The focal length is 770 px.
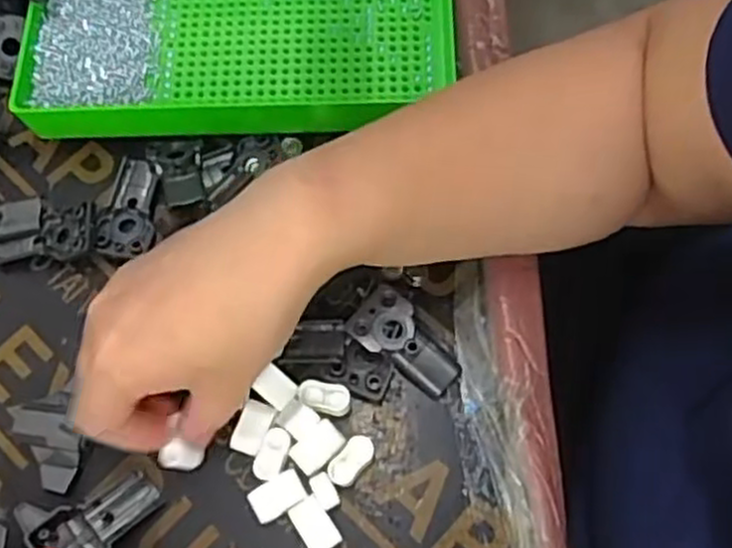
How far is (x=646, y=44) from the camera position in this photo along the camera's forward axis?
1.232 ft

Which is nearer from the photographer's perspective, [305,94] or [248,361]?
[248,361]

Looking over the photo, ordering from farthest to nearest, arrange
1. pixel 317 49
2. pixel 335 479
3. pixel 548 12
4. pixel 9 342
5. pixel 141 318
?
pixel 548 12 > pixel 317 49 > pixel 9 342 > pixel 335 479 > pixel 141 318

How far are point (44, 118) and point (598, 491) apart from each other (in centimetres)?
41.0

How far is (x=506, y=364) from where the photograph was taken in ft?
1.30

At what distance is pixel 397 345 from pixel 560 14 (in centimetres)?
109.1

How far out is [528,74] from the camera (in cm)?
36.9

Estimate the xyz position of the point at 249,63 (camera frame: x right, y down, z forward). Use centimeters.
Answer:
(-6.9, -12.6, 46.2)

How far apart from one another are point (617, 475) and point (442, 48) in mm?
274

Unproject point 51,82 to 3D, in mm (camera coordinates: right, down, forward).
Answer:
(-180, -110, 443)

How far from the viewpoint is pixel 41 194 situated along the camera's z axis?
0.45 meters

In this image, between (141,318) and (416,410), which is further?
(416,410)

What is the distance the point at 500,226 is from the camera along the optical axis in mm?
369

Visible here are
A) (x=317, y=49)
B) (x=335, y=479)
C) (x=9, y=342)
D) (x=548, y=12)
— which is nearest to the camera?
(x=335, y=479)

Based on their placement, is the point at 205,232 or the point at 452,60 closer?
the point at 205,232

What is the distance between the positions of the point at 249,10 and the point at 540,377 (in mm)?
279

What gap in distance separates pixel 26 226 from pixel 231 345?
185 millimetres

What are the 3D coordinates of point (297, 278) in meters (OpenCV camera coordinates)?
(-0.028, 0.002, 0.317)

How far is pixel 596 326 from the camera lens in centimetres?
50.8

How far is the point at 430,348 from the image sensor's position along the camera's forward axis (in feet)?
1.30

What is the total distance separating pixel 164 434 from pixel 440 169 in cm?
18.0

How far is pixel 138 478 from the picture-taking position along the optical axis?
389 millimetres

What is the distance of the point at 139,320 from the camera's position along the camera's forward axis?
12.14 inches
